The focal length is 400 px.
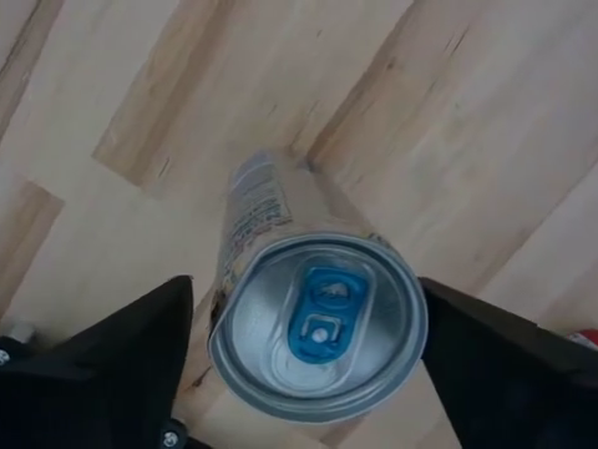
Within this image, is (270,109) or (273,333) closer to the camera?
(273,333)

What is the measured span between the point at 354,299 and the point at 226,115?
14.5 cm

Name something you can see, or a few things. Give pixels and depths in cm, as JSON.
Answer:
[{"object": "blue-tabbed can", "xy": [315, 327], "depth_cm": 9.2}]

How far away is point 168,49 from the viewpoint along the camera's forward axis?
195mm

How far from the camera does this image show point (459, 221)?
239mm

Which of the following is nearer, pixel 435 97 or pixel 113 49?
pixel 113 49

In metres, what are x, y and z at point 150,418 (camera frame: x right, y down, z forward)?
(-0.028, 0.036, 0.072)

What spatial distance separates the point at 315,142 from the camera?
0.709ft

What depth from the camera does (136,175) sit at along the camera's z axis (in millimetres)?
211

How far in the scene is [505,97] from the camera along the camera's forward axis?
22.0 cm

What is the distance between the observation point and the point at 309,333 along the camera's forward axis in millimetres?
92

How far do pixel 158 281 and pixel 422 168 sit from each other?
0.533ft

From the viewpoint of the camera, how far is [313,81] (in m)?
0.207

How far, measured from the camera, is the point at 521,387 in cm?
7.1

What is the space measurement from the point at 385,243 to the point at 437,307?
20 mm

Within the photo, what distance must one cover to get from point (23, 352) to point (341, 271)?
0.213m

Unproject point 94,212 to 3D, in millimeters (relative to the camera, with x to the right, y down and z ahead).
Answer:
(-113, -7, 214)

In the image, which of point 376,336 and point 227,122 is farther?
point 227,122
